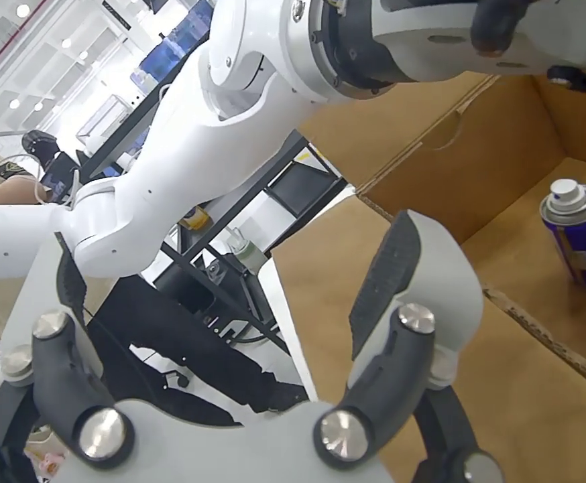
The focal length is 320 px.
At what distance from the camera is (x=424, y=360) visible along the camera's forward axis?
0.254 ft

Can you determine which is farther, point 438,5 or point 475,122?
point 475,122

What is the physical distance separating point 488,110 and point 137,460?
0.45 metres

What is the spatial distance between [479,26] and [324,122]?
32.1 centimetres

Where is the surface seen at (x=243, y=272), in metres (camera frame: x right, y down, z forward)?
(-0.193, 0.133, 1.225)

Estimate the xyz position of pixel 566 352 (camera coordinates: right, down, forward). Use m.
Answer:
(0.132, 0.054, 0.178)

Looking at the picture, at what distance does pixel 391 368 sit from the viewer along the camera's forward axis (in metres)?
0.07

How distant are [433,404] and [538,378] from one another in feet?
0.40

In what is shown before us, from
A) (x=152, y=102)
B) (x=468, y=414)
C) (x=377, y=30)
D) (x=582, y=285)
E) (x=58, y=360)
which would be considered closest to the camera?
(x=58, y=360)

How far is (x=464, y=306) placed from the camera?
86 mm

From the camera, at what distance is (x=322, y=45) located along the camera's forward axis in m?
0.16

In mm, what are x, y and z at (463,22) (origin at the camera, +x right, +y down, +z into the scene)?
(54, -67, 99)

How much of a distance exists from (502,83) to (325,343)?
34.8 centimetres

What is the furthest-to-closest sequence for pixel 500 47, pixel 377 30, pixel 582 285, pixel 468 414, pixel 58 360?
pixel 582 285 → pixel 468 414 → pixel 377 30 → pixel 500 47 → pixel 58 360

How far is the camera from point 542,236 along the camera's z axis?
1.292 feet

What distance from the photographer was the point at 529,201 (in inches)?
16.97

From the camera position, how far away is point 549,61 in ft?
0.36

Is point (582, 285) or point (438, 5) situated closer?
point (438, 5)

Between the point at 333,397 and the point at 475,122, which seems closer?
the point at 333,397

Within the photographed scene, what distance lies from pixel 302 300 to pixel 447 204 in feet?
0.78

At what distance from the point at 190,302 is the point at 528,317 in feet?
4.76

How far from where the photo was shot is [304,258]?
14.13 inches

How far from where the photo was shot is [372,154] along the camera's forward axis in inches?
15.52
